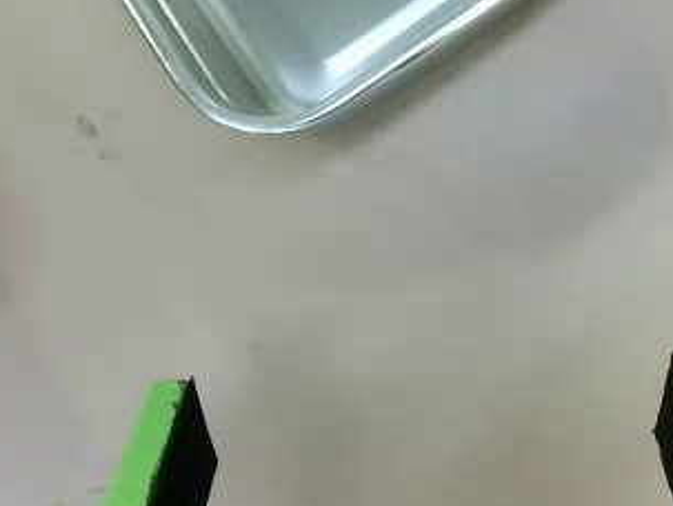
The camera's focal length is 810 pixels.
Q1. Is the gap between the camera and the spot at (x=505, y=216) smaller than 3.7 in? Write 1 for yes and 0 for no.
A1. 0

Q2. Depth estimate for the spot at (x=245, y=402), please.
A2. 9.9 in

Q3. In this picture, how far from the camera is the spot at (x=72, y=200)?
A3. 10.3 in

Q4. What's the camera's distance to the spot at (x=316, y=274)?
A4. 9.6 in

Q5. Calculate the distance from the spot at (x=338, y=154) to the spot at (x=245, y=402).
A5. 3.3 in

Q6. Estimate the camera's range to the spot at (x=338, y=154).
A6. 9.5 in

Q7. The spot at (x=651, y=296) — depth?
A7. 8.8 in

